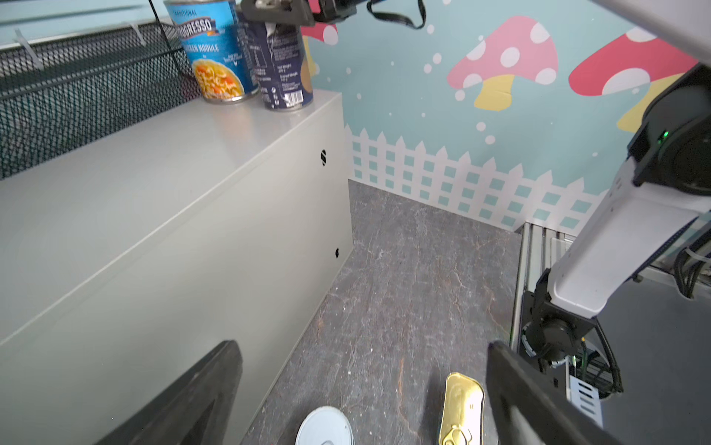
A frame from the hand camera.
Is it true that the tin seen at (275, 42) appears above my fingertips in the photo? yes
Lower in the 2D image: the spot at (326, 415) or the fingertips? the spot at (326, 415)
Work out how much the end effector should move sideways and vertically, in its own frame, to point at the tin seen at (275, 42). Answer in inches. left 3.7 inches and up 4.9 inches
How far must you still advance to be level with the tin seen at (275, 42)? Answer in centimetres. about 27.8 centimetres
